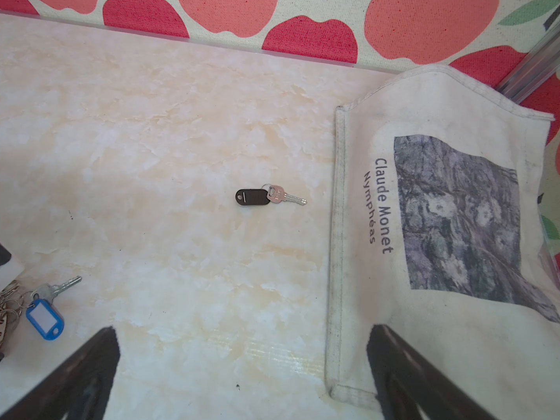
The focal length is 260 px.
<question>If the arm on the image's left takes whichever of the two is further left, which does it take, the blue-and-white tag at (44,319) or the black-headed key at (254,197)?
A: the blue-and-white tag
B: the black-headed key</question>
<answer>A</answer>
<question>Suppose a bug flipped the camera feed horizontally. Would the blue-and-white tag at (44,319) then show up to the left or right of the black-headed key at (254,197)?
A: left
B: right</question>
<answer>B</answer>
